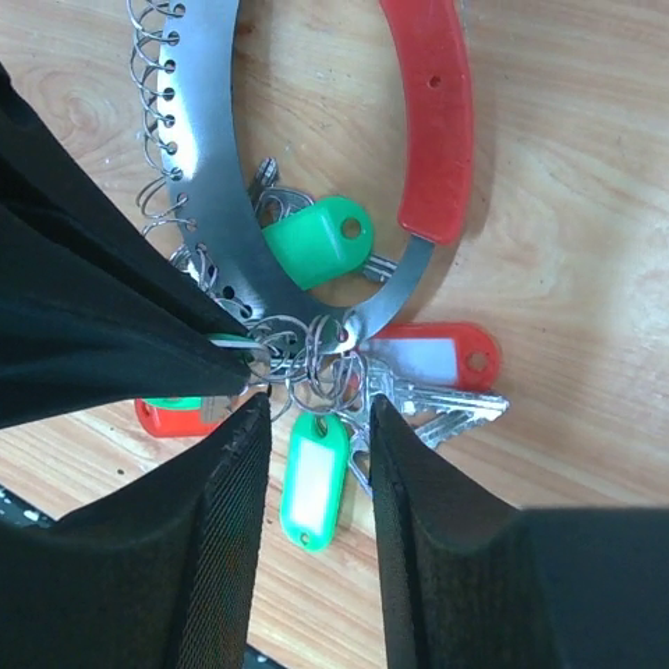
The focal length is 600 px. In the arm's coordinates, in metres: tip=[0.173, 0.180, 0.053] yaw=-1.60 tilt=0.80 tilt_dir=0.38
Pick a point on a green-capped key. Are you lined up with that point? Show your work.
Green-capped key: at (317, 459)
Going straight down, the gripper lands at: (366, 381)
Error right in the image ≈ -0.016 m
Error up in the image ≈ -0.026 m
Image right, in the arm's axes = (cos(yaw), sin(yaw)) = (cos(-1.60), sin(-1.60)) = (-0.029, -1.000)
Image up, in the arm's axes = (-sin(yaw), cos(yaw)) = (1.000, -0.029)
Move = error right · image right + error up · image up = -0.016 · (-0.029, -1.000) + (-0.026) · (1.000, -0.029) = (-0.026, 0.017) m
New position = tip + move = (0.173, 0.180) + (-0.026, 0.017) = (0.147, 0.197) m
Length of the move = √((-0.026)² + 0.017²) = 0.031 m
Lined up (within 0.02 m)? 0.031 ≥ 0.02, so no
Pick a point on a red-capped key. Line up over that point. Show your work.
Red-capped key: at (441, 354)
Going straight down, the gripper lands at: (366, 381)
Error right in the image ≈ 0.022 m
Error up in the image ≈ 0.009 m
Image right, in the arm's axes = (cos(yaw), sin(yaw)) = (cos(-1.60), sin(-1.60)) = (-0.029, -1.000)
Image up, in the arm's axes = (-sin(yaw), cos(yaw)) = (1.000, -0.029)
Move = error right · image right + error up · image up = 0.022 · (-0.029, -1.000) + 0.009 · (1.000, -0.029) = (0.008, -0.022) m
New position = tip + move = (0.173, 0.180) + (0.008, -0.022) = (0.181, 0.158) m
Length of the move = √(0.008² + (-0.022)²) = 0.023 m
Lined up to begin with (within 0.02 m)? 0.023 ≥ 0.02, so no
